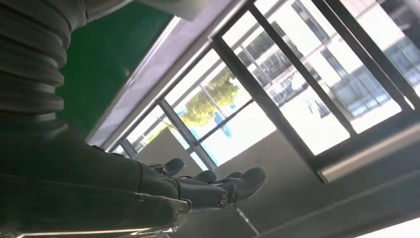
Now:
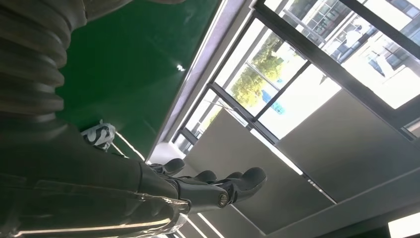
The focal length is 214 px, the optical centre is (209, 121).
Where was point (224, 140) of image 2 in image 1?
[163, 159]
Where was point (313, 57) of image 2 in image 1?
[257, 96]
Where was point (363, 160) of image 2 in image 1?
[285, 197]
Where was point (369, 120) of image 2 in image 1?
[294, 161]
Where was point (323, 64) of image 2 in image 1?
[264, 104]
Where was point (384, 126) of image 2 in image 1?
[305, 168]
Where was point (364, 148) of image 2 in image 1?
[287, 185]
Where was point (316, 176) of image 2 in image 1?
[245, 205]
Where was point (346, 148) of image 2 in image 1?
[274, 184]
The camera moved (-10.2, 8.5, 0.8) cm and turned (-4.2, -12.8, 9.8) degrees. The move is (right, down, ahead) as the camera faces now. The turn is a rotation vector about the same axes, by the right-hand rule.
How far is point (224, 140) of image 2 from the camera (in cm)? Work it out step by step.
Same point in image 1: (163, 159)
Lens distortion: small
With the camera's turn undone = (163, 159) rotated by (4.2, 12.8, -9.8) degrees = (217, 145)
Parallax in x = 217 − 224 = -7 px, too small to triangulate
Depth by eye ≈ 315.7 cm
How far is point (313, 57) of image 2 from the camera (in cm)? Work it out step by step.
Same point in image 1: (257, 96)
Lens distortion: small
With the camera's turn undone = (257, 96) rotated by (4.2, 12.8, -9.8) degrees = (305, 64)
Parallax in x = 305 − 313 = -8 px, too small to triangulate
Depth by eye ≈ 231.7 cm
